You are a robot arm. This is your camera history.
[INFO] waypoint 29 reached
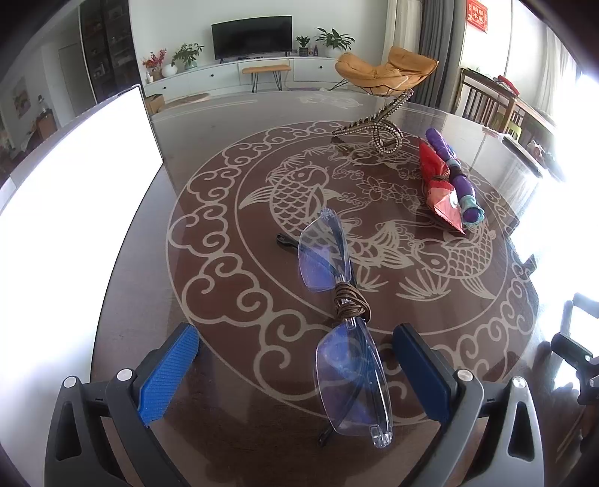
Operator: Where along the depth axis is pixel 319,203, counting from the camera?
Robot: 17.4 cm.
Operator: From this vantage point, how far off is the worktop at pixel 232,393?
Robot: 9.9 cm.
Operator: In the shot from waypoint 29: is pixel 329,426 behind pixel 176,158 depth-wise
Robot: Nope.
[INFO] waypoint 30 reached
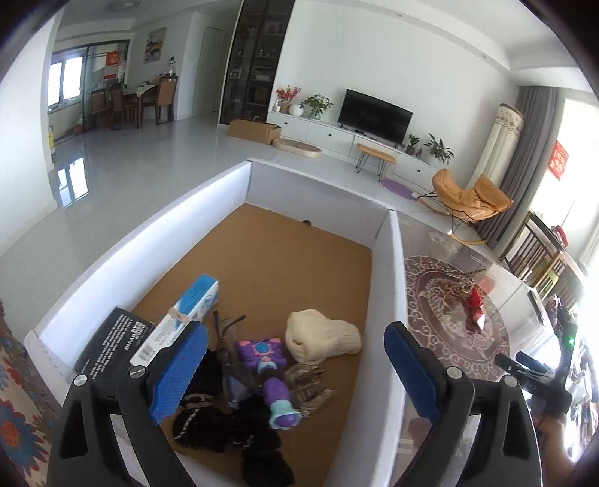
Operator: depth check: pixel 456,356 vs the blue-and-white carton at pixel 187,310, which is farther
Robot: Pixel 456,356.
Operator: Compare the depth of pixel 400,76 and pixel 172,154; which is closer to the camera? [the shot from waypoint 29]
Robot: Pixel 172,154.
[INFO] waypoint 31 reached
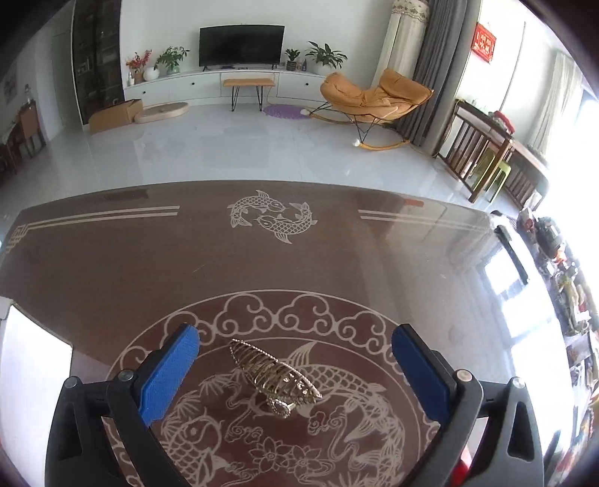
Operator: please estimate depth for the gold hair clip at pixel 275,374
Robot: 15.9 cm.
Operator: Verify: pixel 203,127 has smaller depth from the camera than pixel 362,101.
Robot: Nope.
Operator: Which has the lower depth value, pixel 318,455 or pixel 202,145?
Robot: Pixel 318,455.
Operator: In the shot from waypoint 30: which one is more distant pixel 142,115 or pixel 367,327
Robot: Pixel 142,115.
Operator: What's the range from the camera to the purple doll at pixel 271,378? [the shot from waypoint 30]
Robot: 19.5 cm.
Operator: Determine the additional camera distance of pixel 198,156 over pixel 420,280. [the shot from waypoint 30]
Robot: 171.8 cm.
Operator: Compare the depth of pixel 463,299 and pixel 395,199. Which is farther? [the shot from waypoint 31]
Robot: Pixel 395,199.
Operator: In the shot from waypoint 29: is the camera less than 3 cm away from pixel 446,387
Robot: Nope.
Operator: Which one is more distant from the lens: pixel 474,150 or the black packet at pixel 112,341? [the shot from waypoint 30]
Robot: Pixel 474,150.
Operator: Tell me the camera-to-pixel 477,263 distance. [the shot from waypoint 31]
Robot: 32.4 cm.
